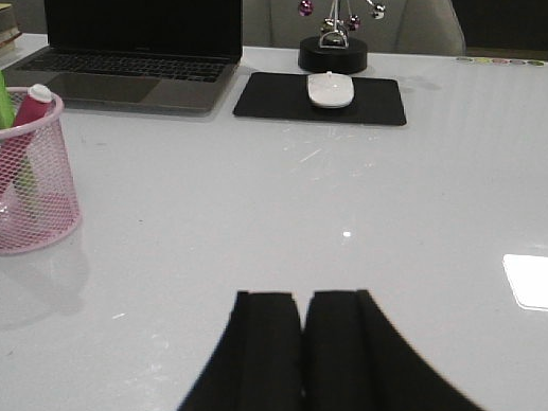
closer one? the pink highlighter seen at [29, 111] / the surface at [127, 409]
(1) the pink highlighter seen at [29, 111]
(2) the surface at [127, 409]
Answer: (2) the surface at [127, 409]
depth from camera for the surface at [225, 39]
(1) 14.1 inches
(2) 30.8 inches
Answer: (2) 30.8 inches
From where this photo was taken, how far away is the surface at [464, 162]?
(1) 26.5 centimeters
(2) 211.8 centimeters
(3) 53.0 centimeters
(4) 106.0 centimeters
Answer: (3) 53.0 centimeters
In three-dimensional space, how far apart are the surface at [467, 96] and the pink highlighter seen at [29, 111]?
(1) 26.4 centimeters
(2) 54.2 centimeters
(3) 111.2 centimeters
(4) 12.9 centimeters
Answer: (2) 54.2 centimeters
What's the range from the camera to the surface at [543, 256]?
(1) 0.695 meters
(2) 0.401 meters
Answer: (2) 0.401 meters
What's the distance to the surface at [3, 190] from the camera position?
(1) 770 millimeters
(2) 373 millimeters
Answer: (2) 373 millimeters
